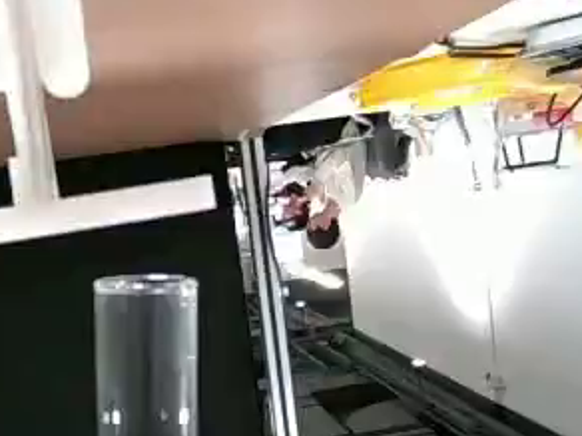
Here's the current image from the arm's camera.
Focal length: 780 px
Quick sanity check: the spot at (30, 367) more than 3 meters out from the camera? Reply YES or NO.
NO
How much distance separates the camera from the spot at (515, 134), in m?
1.10
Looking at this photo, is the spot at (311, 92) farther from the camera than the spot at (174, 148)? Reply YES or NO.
NO
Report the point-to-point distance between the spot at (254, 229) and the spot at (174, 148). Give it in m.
0.21
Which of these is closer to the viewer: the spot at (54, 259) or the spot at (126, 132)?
spot at (126, 132)
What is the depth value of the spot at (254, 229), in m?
1.40
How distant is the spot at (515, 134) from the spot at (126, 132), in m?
0.52
